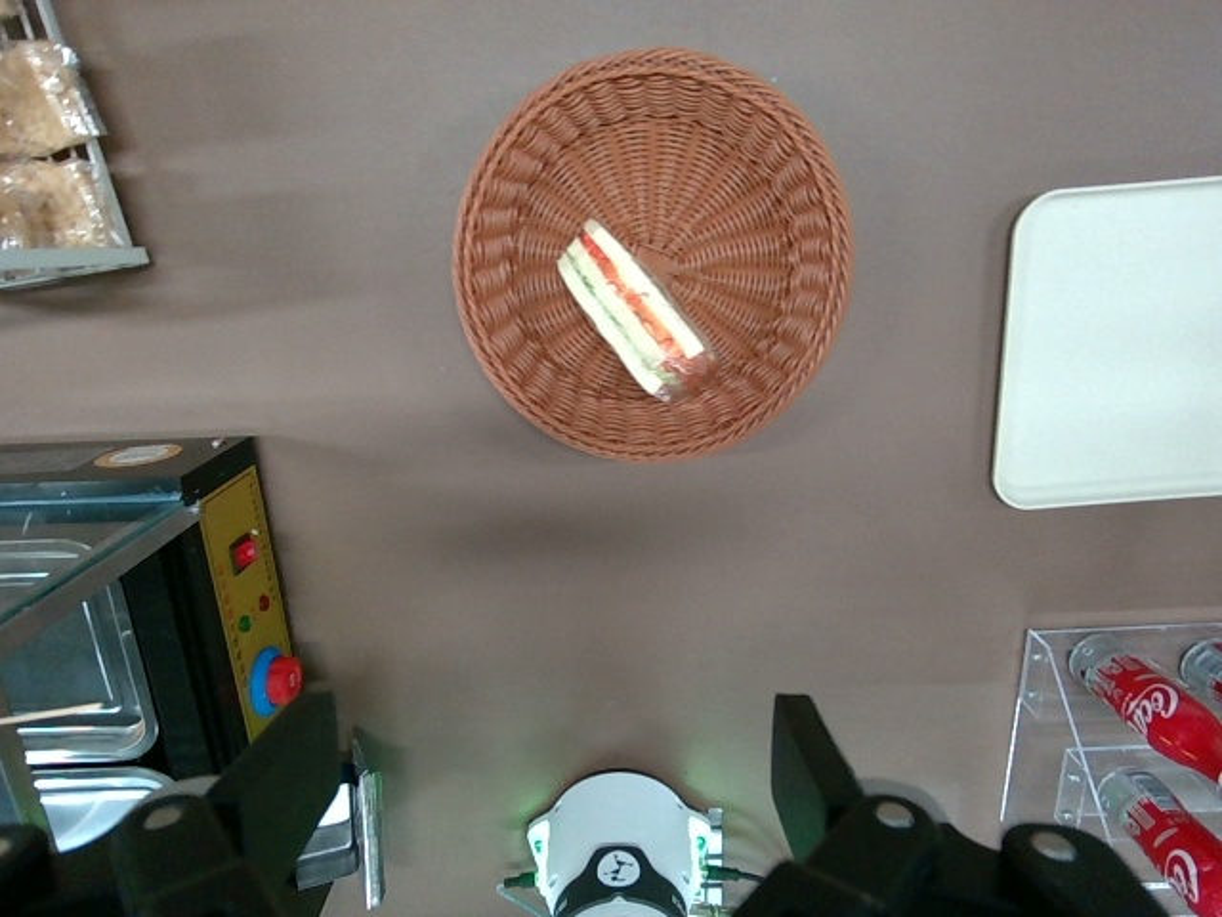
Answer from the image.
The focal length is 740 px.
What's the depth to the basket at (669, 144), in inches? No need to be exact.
22in
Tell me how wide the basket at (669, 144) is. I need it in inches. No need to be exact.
11in
